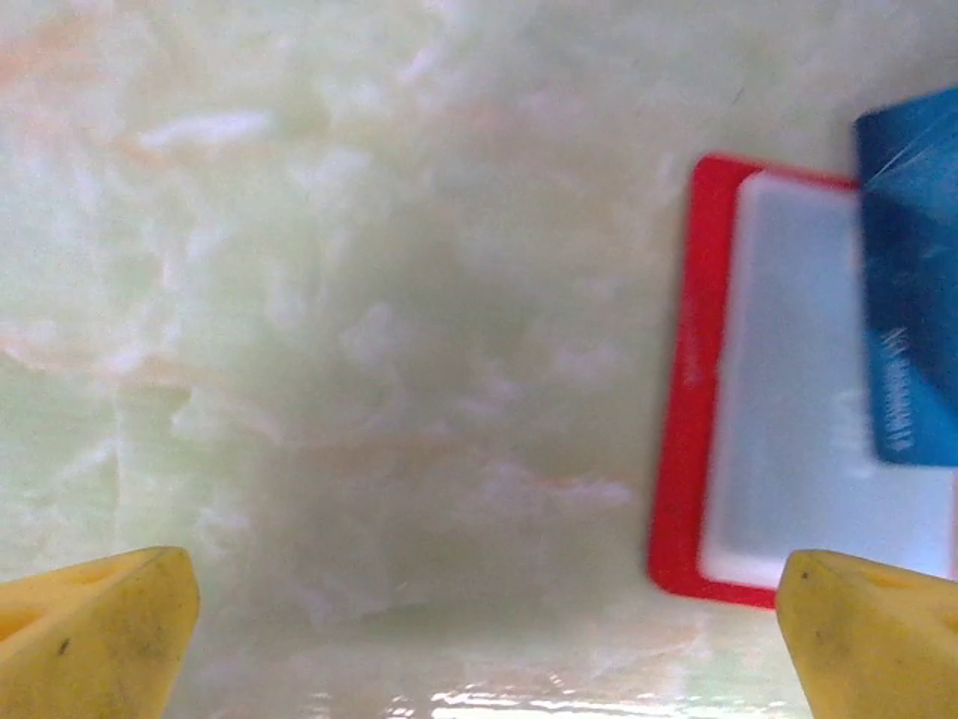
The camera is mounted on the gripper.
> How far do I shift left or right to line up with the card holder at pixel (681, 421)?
For the card holder at pixel (681, 421): 4.6 centimetres to the right.
